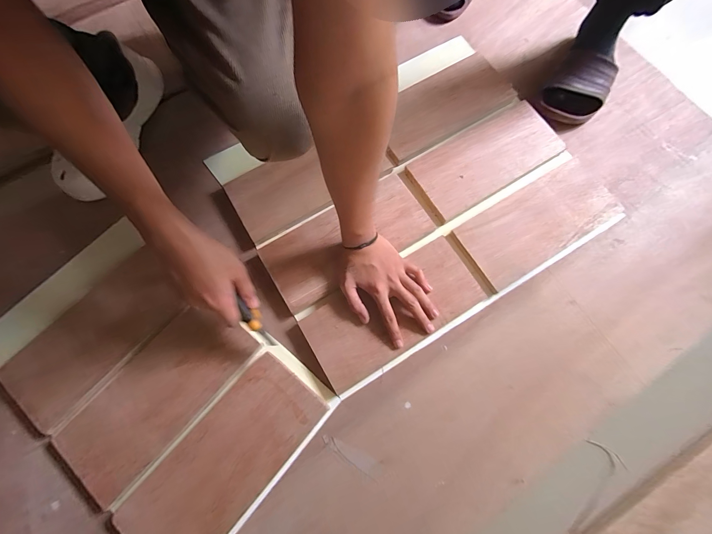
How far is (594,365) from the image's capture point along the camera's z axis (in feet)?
1.49

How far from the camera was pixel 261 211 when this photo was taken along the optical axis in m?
0.49

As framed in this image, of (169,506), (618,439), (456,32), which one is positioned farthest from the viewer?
(456,32)

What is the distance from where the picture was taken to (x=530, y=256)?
0.48 metres

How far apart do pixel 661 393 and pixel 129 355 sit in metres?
0.75

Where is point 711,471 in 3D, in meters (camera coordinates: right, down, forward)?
(0.458, 0.264, 0.397)

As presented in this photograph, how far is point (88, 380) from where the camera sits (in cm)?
42.3

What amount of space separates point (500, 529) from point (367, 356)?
27.3 cm

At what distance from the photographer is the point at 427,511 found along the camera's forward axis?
15.59 inches

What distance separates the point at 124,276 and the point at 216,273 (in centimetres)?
24.3

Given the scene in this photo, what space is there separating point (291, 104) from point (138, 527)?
0.51 meters

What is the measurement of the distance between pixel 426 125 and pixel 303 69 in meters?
0.38

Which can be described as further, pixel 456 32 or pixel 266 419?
pixel 456 32

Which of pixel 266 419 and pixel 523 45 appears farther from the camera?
pixel 523 45

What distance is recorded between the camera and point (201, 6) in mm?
280

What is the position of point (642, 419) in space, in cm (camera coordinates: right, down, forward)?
(39.6, 21.2, 42.6)

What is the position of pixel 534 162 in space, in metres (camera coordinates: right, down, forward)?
(0.300, -0.175, 0.517)

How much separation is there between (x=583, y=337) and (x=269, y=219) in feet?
1.69

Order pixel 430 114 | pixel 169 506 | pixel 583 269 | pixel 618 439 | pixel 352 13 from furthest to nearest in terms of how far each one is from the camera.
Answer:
pixel 430 114 > pixel 583 269 > pixel 618 439 > pixel 169 506 > pixel 352 13

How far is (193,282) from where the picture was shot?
33.2 cm

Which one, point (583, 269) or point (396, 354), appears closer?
point (396, 354)

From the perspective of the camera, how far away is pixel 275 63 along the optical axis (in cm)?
28.1

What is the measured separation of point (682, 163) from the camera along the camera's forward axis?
1.791 ft
